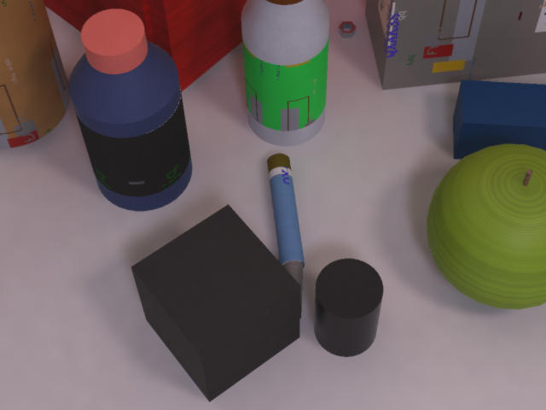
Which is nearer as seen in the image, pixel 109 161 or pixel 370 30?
pixel 109 161

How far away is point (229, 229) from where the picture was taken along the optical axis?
0.47 meters

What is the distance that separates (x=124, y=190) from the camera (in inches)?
20.69

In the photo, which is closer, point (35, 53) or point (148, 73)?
point (148, 73)

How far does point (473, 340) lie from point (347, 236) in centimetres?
8.8

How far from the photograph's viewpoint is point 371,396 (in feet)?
1.58

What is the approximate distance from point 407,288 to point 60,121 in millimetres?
224

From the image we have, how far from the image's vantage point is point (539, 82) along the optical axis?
1.927 ft

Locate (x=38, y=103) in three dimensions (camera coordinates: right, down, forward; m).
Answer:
(-0.131, -0.057, 0.543)

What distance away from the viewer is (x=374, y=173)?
553 mm

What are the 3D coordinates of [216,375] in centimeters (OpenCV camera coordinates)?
(-2.7, 8.1, 46.2)

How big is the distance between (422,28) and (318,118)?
77 millimetres

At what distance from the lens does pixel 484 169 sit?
466mm

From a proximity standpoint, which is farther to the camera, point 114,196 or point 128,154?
point 114,196

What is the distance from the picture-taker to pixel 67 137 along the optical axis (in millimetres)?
571

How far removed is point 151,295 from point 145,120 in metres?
0.09

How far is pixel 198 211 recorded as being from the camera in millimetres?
542

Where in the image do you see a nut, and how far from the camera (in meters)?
[348, 26], 0.611 meters

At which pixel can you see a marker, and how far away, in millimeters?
(286, 217), 524 millimeters
